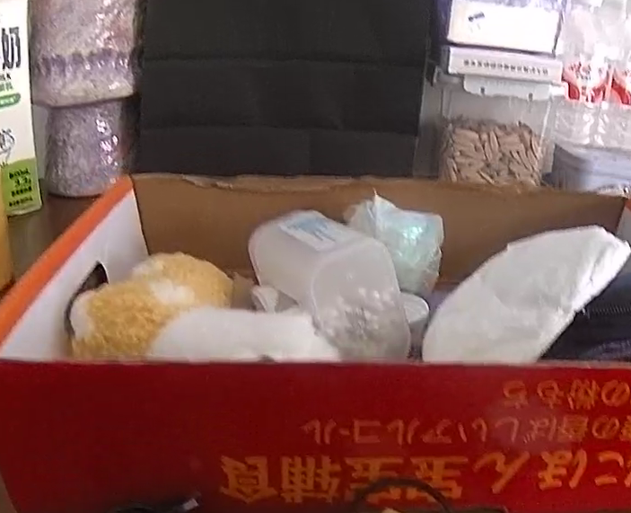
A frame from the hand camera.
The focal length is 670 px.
[INFO] the white pouch at 524,302-the point at 289,442 closer to camera: the point at 289,442
[INFO] distance camera to the red cardboard box at 363,441: 8.3 inches
[INFO] the plush toy at 157,311 depth from viewpoint: 10.5 inches
[INFO] the point at 537,189 depth (from camera): 16.2 inches
[INFO] measured depth of the point at 568,217: 16.4 inches
[INFO] the point at 463,105 observed depth: 22.9 inches
